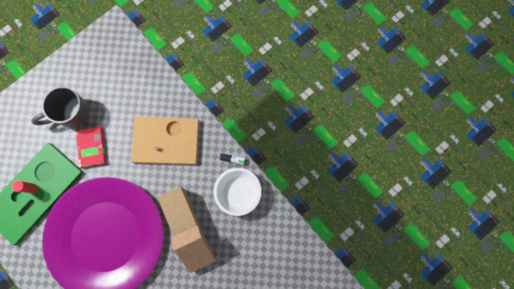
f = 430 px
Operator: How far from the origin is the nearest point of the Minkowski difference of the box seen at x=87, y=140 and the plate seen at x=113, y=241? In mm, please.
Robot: 27 mm
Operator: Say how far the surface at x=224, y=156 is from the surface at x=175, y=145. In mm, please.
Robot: 101 mm
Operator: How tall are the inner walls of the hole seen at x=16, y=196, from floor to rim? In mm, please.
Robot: 12 mm
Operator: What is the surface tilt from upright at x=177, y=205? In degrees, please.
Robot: 90 deg
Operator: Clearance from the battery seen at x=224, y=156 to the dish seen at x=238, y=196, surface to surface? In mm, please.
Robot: 16 mm
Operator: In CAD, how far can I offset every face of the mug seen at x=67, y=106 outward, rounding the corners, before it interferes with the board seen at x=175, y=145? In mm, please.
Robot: 95 mm
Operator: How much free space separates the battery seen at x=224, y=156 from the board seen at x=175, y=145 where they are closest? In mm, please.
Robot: 46 mm
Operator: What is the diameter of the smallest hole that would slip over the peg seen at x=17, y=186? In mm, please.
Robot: 20 mm
